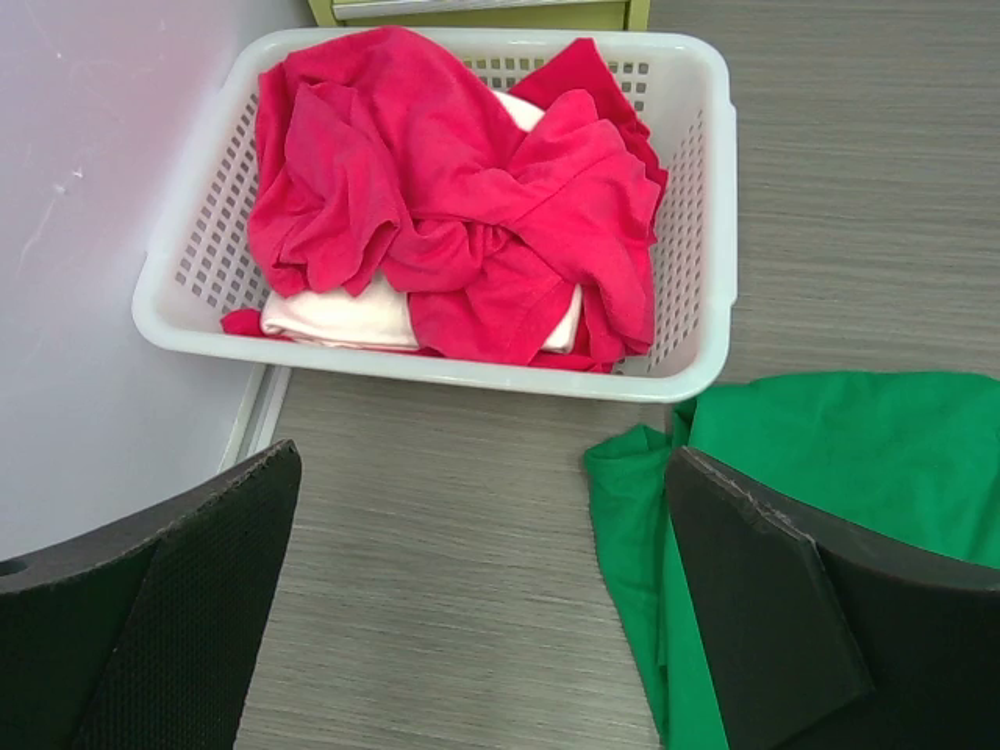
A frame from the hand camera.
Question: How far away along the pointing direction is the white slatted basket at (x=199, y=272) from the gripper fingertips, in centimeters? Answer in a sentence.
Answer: Along the gripper's pointing direction, the white slatted basket at (x=199, y=272) lies ahead of the fingertips by 23.5 cm.

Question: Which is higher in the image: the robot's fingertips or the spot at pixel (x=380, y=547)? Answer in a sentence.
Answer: In the image, the robot's fingertips appear higher than the spot at pixel (x=380, y=547).

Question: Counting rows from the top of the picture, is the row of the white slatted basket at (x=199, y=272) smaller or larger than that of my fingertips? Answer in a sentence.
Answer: The row number is smaller for the white slatted basket at (x=199, y=272).

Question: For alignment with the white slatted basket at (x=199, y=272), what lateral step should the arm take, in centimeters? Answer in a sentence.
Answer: The lateral shift required before the jaws line up with the white slatted basket at (x=199, y=272) is 19.7 cm left.

